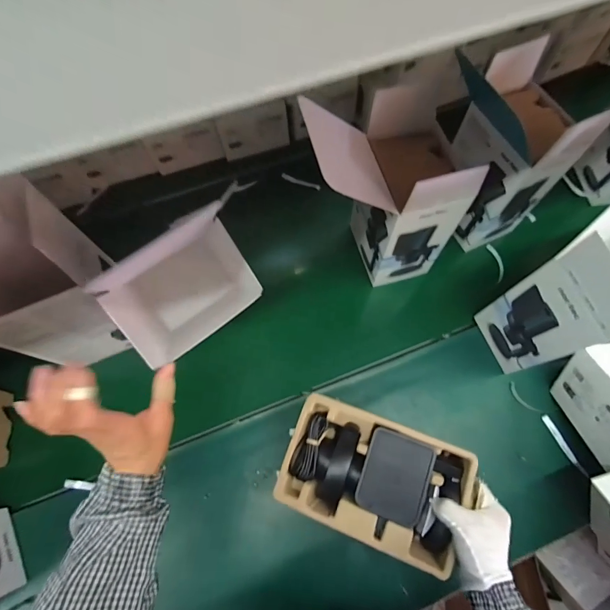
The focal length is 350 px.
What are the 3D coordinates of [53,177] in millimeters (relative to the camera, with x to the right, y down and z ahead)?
(-494, -250, 698)

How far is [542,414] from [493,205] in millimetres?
370

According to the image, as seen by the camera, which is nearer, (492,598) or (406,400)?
(492,598)

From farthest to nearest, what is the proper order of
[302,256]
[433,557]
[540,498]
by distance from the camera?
[302,256] → [540,498] → [433,557]

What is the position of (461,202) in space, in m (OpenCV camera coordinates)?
(0.222, -0.144, 0.490)

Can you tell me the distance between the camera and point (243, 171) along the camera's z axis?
0.823 meters

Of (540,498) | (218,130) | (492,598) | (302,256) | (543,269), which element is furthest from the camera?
(302,256)

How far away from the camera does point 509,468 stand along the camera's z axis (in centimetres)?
56.0

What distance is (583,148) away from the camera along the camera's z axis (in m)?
0.514

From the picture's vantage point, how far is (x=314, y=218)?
2.959ft

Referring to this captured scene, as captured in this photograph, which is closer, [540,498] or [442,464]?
[442,464]

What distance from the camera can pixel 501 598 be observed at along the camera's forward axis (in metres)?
0.342

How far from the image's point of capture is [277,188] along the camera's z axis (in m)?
0.864

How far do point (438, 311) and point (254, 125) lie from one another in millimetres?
587

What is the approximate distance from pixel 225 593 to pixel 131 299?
48.4cm

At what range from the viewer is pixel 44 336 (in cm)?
51.4

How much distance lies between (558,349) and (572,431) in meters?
0.194

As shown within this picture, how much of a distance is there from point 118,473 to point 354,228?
22.18 inches

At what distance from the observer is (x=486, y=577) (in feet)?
1.160

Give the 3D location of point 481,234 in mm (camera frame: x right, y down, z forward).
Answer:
(342, -135, 666)

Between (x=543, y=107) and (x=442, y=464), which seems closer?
(x=442, y=464)

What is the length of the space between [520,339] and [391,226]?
273 millimetres

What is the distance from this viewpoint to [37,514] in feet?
1.929
